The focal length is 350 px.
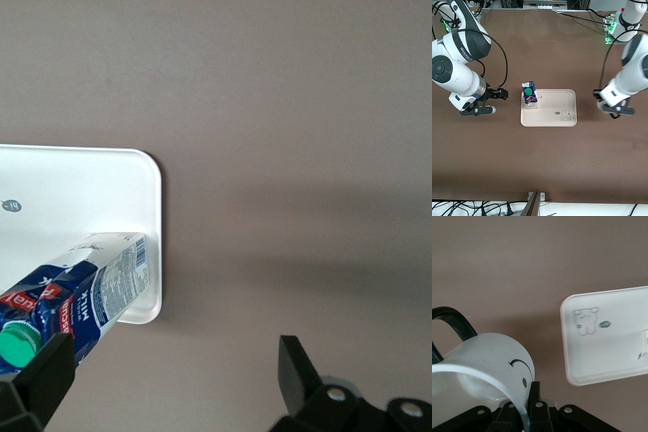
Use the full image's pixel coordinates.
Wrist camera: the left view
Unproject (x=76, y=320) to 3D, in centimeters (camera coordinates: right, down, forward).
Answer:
(-11.9, 8.9, 29.0)

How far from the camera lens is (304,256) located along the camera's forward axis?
1.302 ft

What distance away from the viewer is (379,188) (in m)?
0.37

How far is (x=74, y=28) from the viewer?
374 millimetres

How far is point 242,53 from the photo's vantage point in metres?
0.35

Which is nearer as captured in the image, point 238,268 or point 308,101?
point 308,101

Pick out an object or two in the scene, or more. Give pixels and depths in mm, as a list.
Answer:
- tray (48, 199): 427 mm

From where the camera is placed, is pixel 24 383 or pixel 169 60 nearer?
pixel 24 383

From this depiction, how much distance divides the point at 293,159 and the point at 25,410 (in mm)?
327

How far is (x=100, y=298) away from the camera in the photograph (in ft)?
1.08

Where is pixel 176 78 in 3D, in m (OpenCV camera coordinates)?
(-0.042, -0.147, 0.370)

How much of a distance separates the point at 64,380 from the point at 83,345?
0.18m

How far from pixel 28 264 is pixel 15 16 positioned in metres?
0.30

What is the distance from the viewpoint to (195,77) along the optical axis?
0.37m

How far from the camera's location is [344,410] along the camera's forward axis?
9.9cm

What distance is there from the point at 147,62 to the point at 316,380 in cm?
35.3

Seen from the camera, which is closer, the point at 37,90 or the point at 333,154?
the point at 333,154

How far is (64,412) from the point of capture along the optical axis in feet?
1.68
